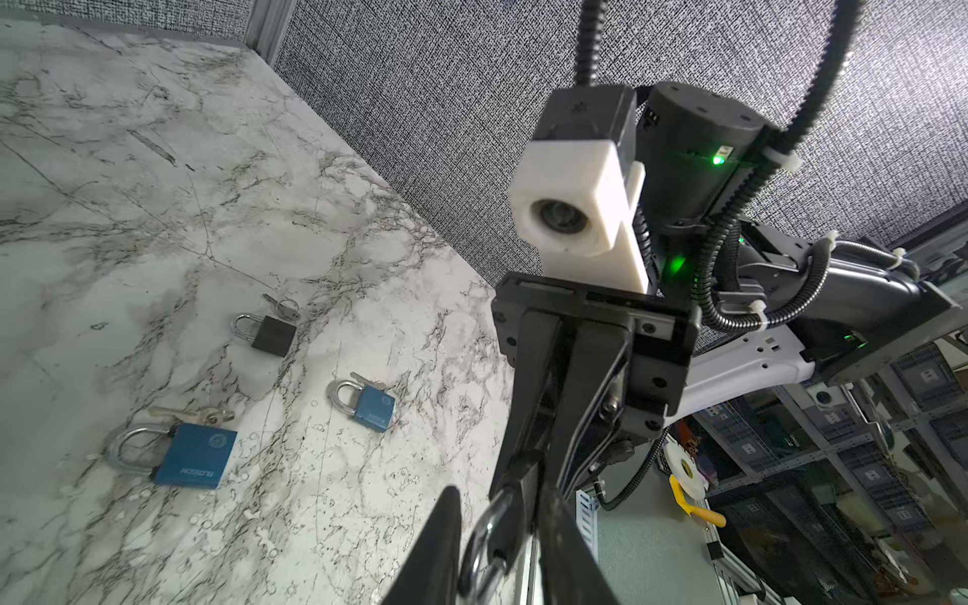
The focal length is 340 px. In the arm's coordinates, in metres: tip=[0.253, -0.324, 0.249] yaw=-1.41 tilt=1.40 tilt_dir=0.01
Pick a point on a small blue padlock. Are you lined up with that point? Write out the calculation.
Small blue padlock: pixel (372, 410)
Spot straight below the gripper: (495, 506)
Error right in the picture ~ 0.031 m, after correcting for the viewing angle (in raw pixels, the point is left of the landing spot)
Error up in the picture ~ 0.162 m
Picture right, in the arm's axes = (cos(yaw), sin(yaw)) = (cos(-1.41), sin(-1.41)) = (0.160, -0.987)
Picture up, in the arm's axes = (-sin(yaw), cos(yaw)) = (0.987, 0.160)
Move = error right * picture right + error up * picture up = 0.031 * (0.160, -0.987) + 0.162 * (0.987, 0.160) = (0.165, -0.005) m
Target = tip + move = (0.253, -0.324) + (0.165, -0.005) = (0.418, -0.329) m
Distance to move = sqrt(0.165**2 + (-0.005)**2) = 0.165 m
Lined up (within 0.02 m)? 0.165 >= 0.02, so no
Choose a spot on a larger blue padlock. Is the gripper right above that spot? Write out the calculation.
Larger blue padlock: pixel (193, 460)
Spot straight below the gripper: (495, 506)
Error right in the picture ~ -0.076 m
Error up in the picture ~ 0.077 m
Picture right, in the arm's axes = (cos(yaw), sin(yaw)) = (cos(-1.41), sin(-1.41)) = (0.160, -0.987)
Picture up, in the arm's axes = (-sin(yaw), cos(yaw)) = (0.987, 0.160)
Move = error right * picture right + error up * picture up = -0.076 * (0.160, -0.987) + 0.077 * (0.987, 0.160) = (0.064, 0.087) m
Target = tip + move = (0.253, -0.324) + (0.064, 0.087) = (0.317, -0.237) m
Distance to move = sqrt(0.064**2 + 0.087**2) = 0.108 m
Lined up (within 0.02 m)? 0.108 >= 0.02, so no
